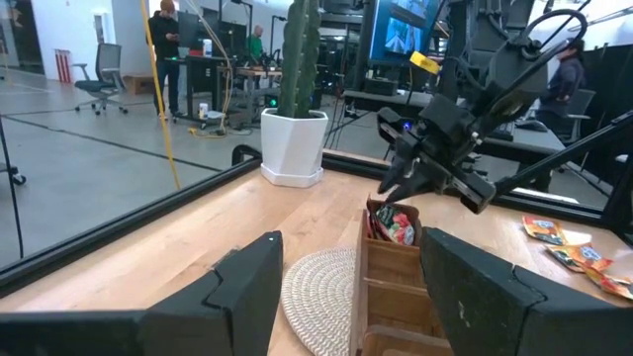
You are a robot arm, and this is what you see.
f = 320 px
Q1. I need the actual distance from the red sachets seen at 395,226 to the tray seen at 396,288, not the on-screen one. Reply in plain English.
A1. Around 11 cm, point to point.

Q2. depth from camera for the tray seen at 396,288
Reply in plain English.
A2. About 29 cm from the camera.

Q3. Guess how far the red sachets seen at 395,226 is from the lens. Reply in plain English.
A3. It's about 39 cm away.

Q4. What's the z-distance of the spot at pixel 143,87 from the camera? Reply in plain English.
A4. It's 530 cm away.

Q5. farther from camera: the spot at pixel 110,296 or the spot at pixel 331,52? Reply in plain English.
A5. That would be the spot at pixel 331,52.

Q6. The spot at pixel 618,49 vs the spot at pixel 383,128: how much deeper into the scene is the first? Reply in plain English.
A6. Roughly 309 cm farther from the camera.

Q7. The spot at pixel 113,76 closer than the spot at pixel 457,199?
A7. No

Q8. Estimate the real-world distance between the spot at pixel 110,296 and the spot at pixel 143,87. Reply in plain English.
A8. Around 592 cm, point to point.

